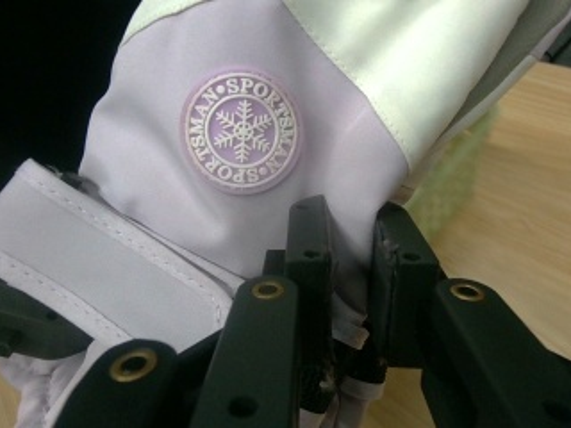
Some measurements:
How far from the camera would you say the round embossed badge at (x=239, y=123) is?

9.0 centimeters

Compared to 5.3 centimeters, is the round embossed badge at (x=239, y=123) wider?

no

